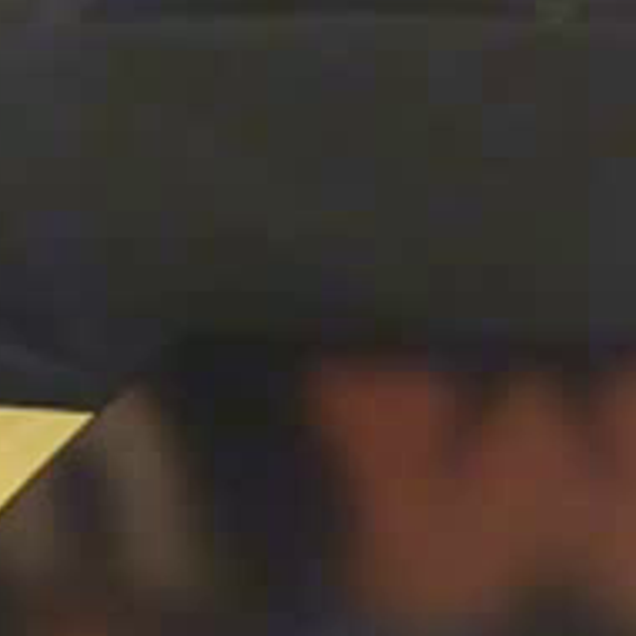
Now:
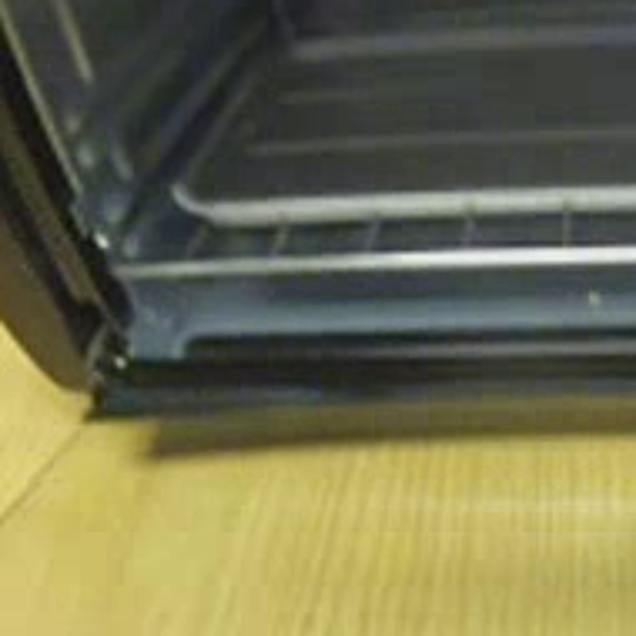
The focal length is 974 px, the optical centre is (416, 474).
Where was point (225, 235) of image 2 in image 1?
out of view
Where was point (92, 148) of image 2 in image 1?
out of view
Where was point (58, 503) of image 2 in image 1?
out of view
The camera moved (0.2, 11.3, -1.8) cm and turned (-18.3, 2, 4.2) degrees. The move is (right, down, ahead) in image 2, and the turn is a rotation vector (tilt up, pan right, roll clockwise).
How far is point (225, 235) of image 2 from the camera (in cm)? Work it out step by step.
Match in image 1: out of view, so can't triangulate
Estimated depth ~ 24.1 cm
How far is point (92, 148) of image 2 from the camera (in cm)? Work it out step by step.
Match in image 1: out of view, so can't triangulate
Estimated depth ~ 21.6 cm
